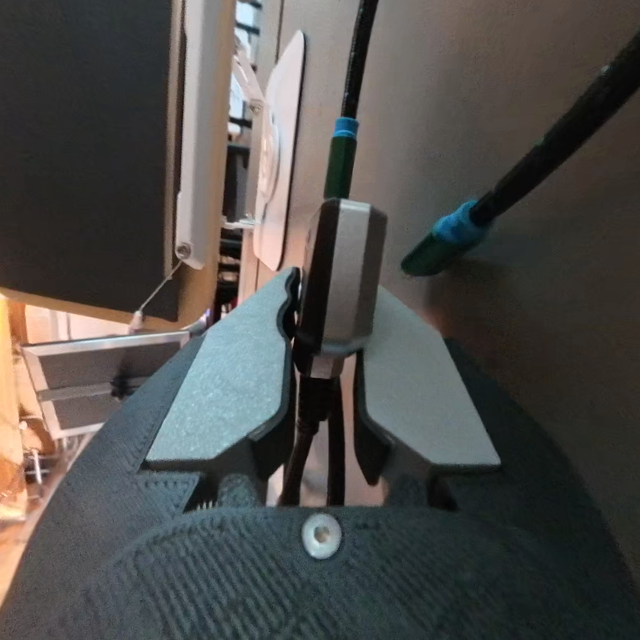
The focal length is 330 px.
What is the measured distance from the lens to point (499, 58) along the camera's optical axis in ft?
0.328

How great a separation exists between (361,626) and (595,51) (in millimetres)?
123

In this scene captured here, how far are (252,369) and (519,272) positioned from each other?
0.080 metres

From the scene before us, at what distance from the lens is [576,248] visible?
0.080 metres

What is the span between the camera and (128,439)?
6.9cm

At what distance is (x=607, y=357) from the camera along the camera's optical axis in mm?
75

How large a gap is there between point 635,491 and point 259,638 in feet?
0.258

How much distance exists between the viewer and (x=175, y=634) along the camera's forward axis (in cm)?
4.4

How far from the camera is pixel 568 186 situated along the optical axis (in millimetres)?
82

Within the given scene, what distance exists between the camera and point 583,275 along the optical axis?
7.9cm

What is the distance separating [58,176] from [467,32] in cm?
31.3

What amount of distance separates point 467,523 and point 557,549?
1.5 centimetres

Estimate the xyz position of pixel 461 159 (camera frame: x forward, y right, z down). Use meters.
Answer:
(0.115, 0.050, -0.058)

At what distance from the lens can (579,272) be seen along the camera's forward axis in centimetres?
8.0

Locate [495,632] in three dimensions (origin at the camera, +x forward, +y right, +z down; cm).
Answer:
(4.3, 2.2, 3.8)

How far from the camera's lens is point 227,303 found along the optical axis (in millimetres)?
3383

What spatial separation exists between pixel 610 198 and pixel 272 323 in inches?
3.51

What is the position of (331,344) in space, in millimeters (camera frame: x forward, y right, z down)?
(82, 3, 5)
